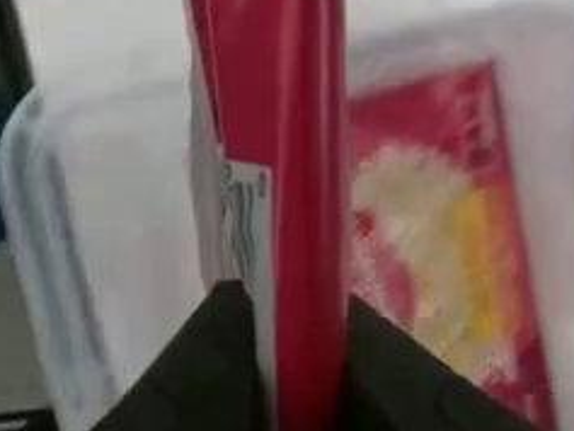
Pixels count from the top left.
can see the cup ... False
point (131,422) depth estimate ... 6.5 cm
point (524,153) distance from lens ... 36.5 cm
